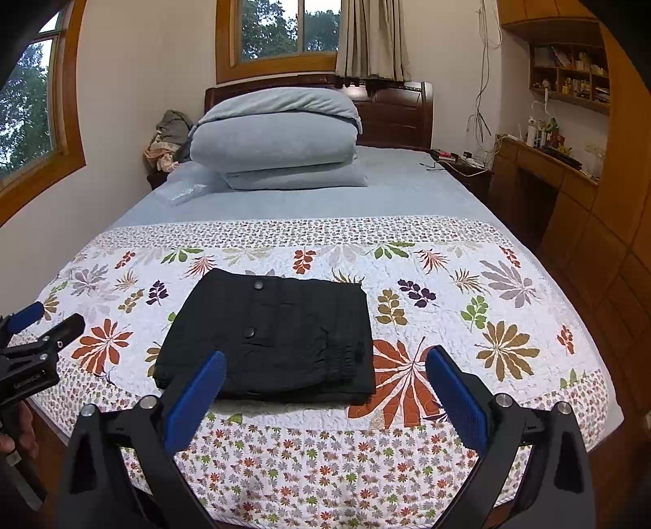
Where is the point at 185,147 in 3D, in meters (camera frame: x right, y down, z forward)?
(-1.078, -0.996, 1.513)

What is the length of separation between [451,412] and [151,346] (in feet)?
1.629

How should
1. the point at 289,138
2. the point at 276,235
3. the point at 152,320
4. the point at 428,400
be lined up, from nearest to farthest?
the point at 428,400 → the point at 152,320 → the point at 276,235 → the point at 289,138

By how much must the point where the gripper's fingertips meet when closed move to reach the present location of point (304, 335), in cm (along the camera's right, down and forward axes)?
(-2.9, 4.5, 20.9)

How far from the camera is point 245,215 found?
83.2 centimetres

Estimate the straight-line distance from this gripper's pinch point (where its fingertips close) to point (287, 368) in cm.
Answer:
19.4

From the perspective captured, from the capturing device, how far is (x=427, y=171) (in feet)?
3.933

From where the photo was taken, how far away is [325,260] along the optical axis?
2.004 ft

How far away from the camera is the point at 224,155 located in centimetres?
86.7

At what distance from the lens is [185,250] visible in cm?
66.1

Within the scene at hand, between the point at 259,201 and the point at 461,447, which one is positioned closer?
the point at 461,447

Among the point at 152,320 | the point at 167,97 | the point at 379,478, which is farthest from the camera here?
the point at 167,97

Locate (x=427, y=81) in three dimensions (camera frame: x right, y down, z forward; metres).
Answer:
(0.804, -1.536, 1.401)

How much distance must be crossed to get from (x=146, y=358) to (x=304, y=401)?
30.8cm

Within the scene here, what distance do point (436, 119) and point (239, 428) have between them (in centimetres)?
222.4

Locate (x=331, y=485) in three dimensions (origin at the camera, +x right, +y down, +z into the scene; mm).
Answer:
(8, 255, 226)

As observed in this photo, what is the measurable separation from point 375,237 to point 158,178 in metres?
1.897

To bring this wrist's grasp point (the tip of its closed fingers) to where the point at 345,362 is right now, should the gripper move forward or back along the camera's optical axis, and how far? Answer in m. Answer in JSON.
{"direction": "forward", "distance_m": 0.173}

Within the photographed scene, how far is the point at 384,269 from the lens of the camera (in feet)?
1.825

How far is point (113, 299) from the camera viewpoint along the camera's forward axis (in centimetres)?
47.0

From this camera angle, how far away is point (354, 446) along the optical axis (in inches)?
10.49

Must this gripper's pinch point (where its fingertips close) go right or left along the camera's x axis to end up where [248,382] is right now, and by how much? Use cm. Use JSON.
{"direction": "left", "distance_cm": 9.6}

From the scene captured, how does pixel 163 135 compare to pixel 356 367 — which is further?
pixel 163 135

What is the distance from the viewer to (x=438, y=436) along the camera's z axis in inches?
10.29

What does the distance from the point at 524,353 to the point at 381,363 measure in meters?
0.280

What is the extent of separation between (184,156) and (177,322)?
171.9 cm
